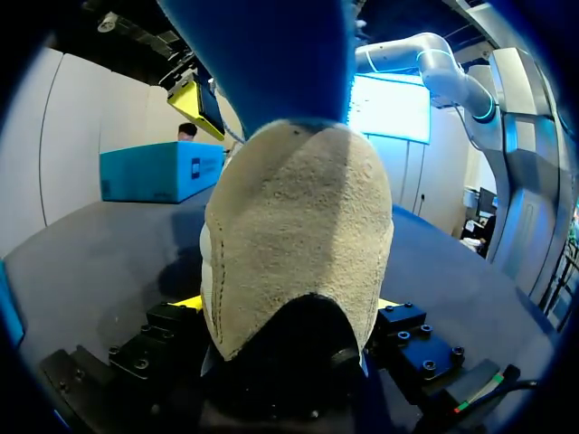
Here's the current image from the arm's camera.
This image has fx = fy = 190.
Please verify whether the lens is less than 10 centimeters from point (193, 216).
no
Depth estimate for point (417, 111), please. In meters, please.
1.153
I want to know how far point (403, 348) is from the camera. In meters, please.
0.047
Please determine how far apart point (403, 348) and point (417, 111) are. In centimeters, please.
183.2
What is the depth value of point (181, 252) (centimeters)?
20.1
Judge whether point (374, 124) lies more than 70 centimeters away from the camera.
yes
